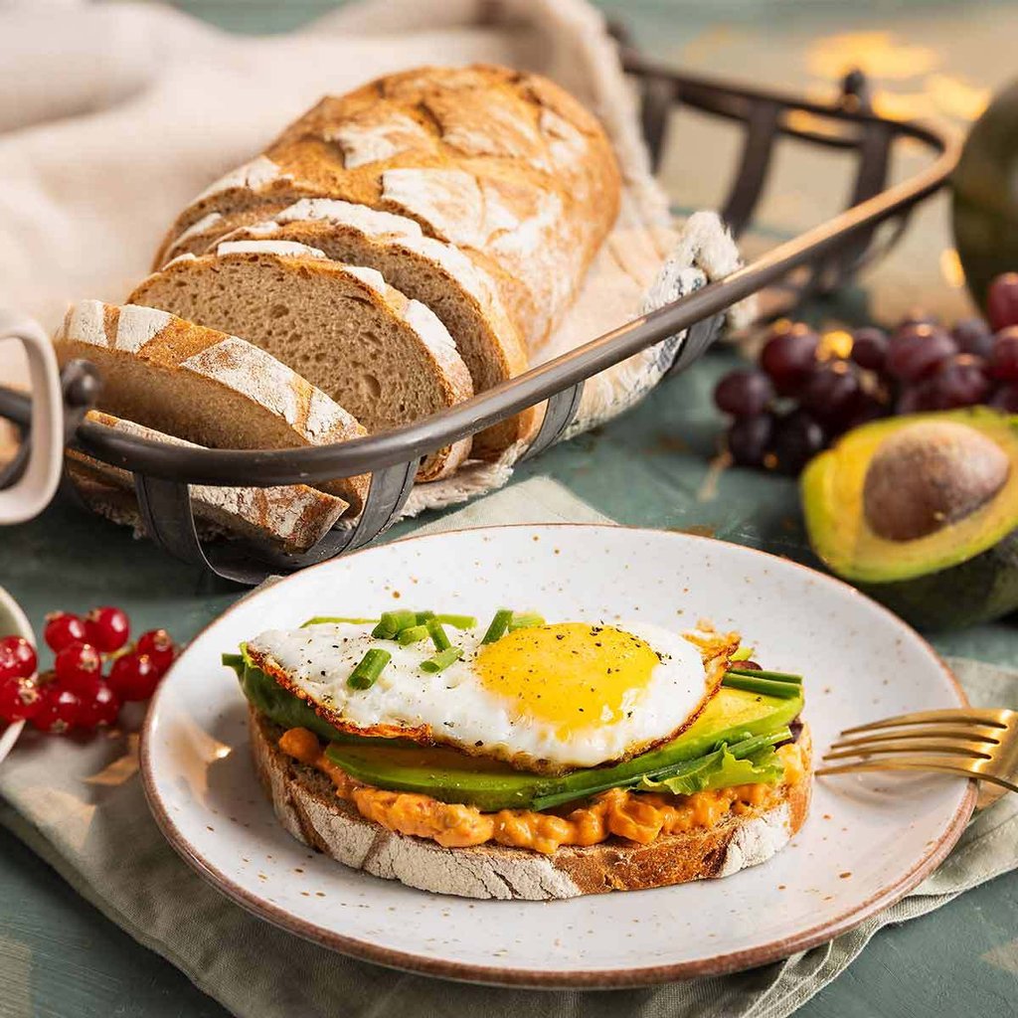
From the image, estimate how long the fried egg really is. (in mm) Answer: Approximately 110 millimetres.
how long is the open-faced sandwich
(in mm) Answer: Approximately 133 millimetres.
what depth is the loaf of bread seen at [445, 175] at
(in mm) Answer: Approximately 746 millimetres.
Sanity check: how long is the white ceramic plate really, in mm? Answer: Approximately 206 millimetres.
